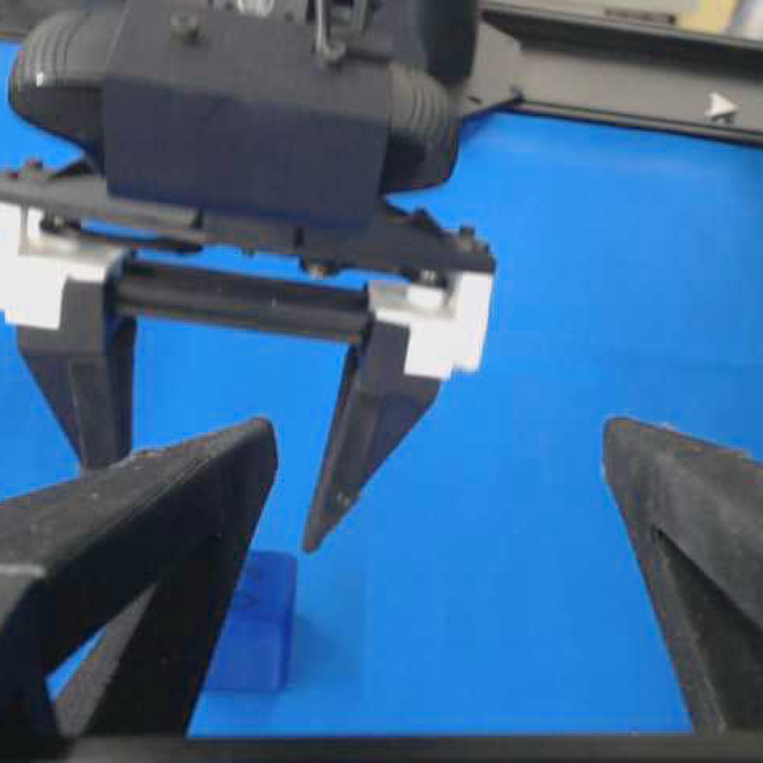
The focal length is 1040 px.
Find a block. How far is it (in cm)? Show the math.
Pixel: (258, 628)
Opposite edges: (245, 692), (270, 552)
Apparent size = √((270 - 245)² + (692 - 552)²) = 142 px
Real size ≈ 5.3 cm
Distance = focal length × real size / apparent size = 1040 × 5.3 / 142 = 38.8 cm
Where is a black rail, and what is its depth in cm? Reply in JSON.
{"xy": [654, 81], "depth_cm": 79.6}
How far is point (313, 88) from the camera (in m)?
0.22
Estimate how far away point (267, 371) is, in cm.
52.4
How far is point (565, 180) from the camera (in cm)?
69.3
